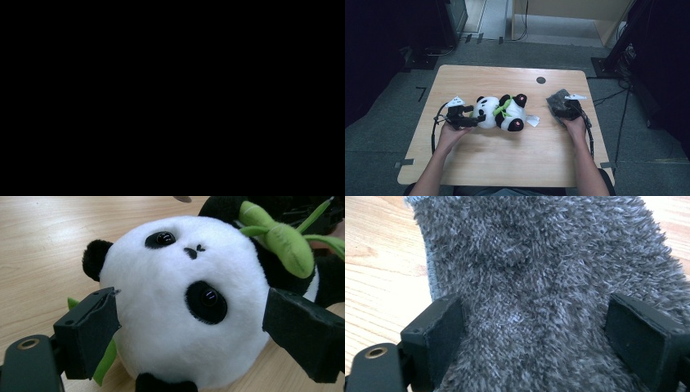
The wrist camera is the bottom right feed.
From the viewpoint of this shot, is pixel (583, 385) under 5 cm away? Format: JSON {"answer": false}
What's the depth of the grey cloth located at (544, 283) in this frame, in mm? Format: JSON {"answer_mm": 97}
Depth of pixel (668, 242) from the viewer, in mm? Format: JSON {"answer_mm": 138}
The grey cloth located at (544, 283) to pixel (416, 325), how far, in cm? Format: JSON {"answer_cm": 5.9}
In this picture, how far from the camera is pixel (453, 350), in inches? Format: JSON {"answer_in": 3.1}
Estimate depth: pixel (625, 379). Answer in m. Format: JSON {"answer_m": 0.079}
